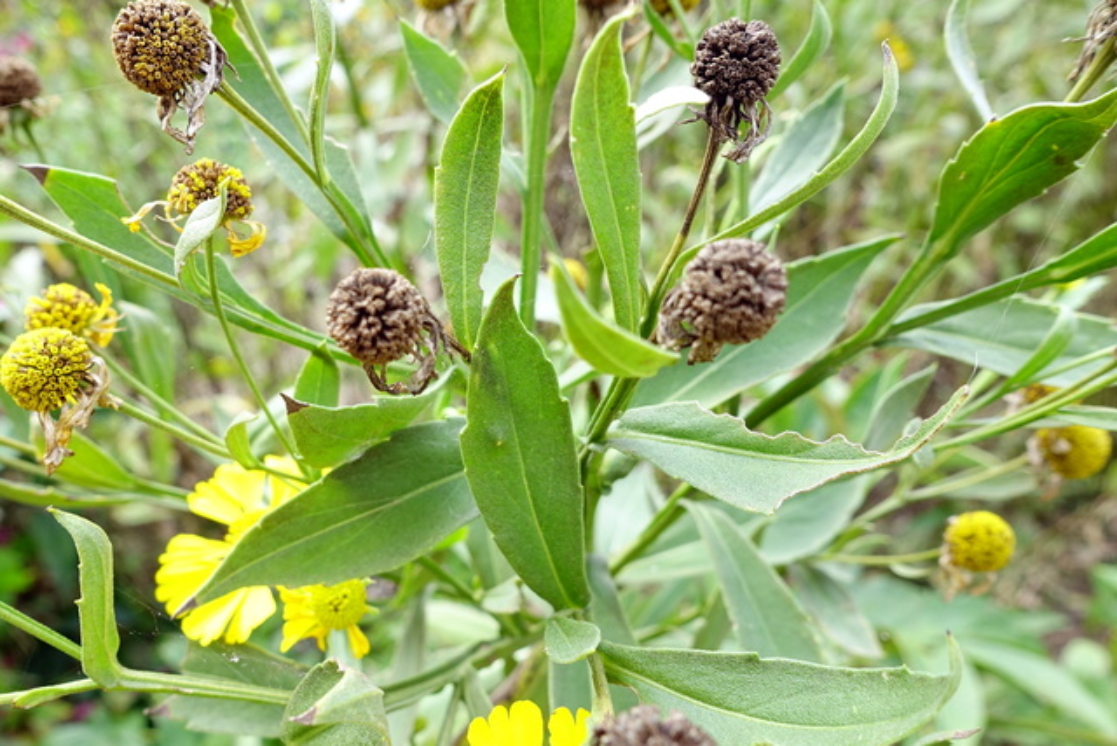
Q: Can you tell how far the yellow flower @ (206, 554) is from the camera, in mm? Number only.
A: 232
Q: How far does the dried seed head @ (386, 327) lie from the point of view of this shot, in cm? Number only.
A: 18.6
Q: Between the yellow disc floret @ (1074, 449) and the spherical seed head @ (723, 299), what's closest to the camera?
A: spherical seed head
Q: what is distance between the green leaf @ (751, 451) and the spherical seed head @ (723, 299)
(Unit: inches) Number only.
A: 1.2
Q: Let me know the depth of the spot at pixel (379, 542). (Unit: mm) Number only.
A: 203
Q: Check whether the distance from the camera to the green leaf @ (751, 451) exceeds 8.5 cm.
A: Yep
